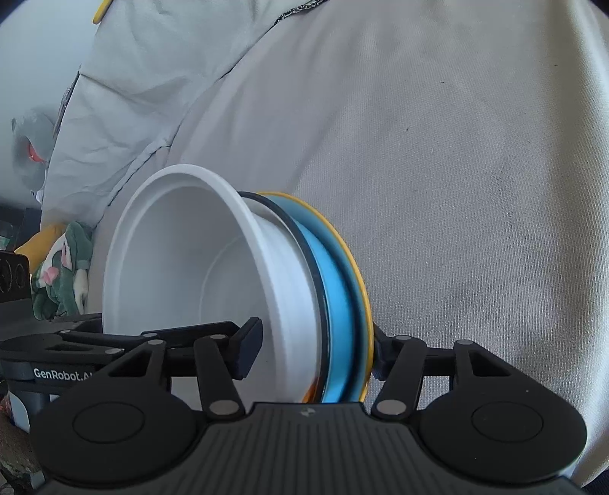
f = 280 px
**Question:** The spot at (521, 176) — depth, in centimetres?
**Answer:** Estimated at 11.8 cm.

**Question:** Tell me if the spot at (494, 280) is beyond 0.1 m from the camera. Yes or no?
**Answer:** yes

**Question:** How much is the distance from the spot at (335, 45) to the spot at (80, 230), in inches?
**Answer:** I'd say 38.6 in.

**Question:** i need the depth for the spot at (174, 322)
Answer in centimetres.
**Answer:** The camera is 14.9 cm from the spot at (174, 322).

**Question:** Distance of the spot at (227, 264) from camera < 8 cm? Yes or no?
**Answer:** no

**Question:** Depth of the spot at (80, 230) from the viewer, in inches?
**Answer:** Roughly 29.6 in from the viewpoint.

